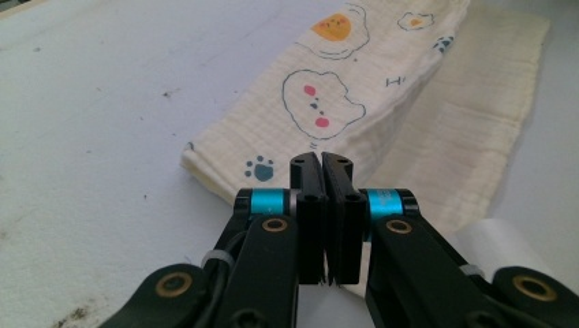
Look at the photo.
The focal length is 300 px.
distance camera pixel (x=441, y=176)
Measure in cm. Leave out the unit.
16.9

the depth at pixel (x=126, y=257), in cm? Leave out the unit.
14.9

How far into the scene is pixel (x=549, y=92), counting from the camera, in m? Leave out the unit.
0.208

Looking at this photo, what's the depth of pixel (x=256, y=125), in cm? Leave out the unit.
18.4

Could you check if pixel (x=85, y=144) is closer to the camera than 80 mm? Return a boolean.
False

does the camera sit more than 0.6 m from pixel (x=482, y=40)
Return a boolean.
False

